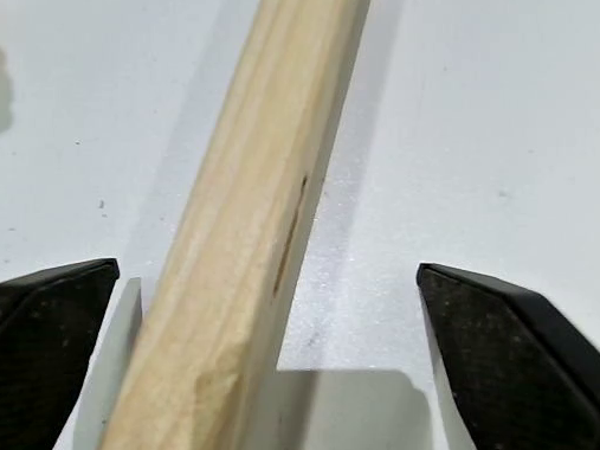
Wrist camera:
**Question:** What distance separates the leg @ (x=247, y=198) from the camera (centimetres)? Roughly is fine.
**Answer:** 9 centimetres

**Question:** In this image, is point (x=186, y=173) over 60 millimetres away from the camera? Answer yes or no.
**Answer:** Yes

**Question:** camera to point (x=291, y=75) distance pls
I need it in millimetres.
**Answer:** 100 millimetres

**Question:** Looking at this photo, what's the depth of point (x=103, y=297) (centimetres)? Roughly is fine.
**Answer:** 9 centimetres

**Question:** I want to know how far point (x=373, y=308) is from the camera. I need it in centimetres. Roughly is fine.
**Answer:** 10 centimetres

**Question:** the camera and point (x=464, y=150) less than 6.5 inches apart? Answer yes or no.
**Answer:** Yes

